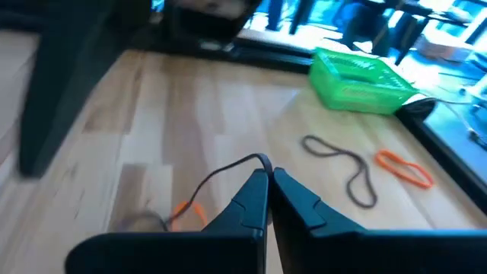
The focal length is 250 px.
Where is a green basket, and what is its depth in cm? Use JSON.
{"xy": [358, 84], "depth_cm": 34.9}
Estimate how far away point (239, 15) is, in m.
0.135
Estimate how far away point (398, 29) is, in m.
2.887
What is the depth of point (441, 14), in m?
2.362
